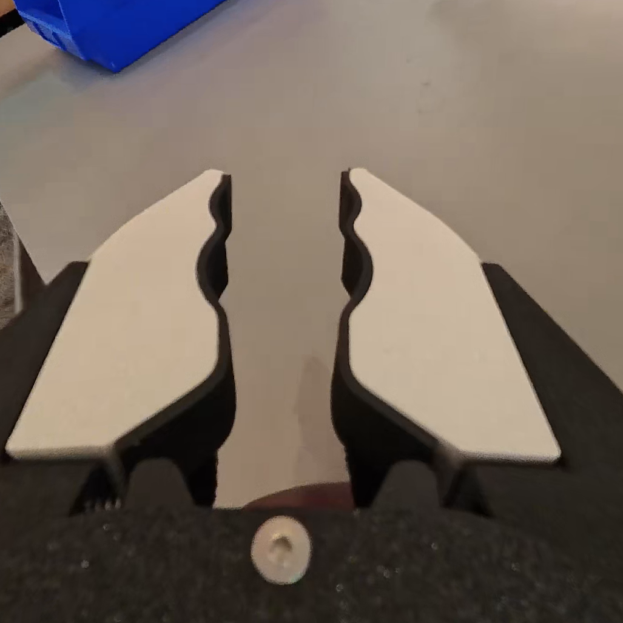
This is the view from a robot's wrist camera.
Tell me how far into the scene pixel (x=275, y=45) sits, measured from the camera. (in mm) ~370 mm
For this photo, is pixel (x=338, y=276) or pixel (x=402, y=222) closer to the camera? pixel (x=402, y=222)
Tell me the distance from the camera to pixel (x=97, y=76). (in mm) ~440 mm
what depth is pixel (x=387, y=215) at
(in mm) ~106 mm
If you measured from the camera, would pixel (x=458, y=202) or pixel (x=148, y=441) be closer? pixel (x=148, y=441)
Give an estimate of the distance between pixel (x=458, y=202) and pixel (x=148, y=441). (in mm) ~198 mm
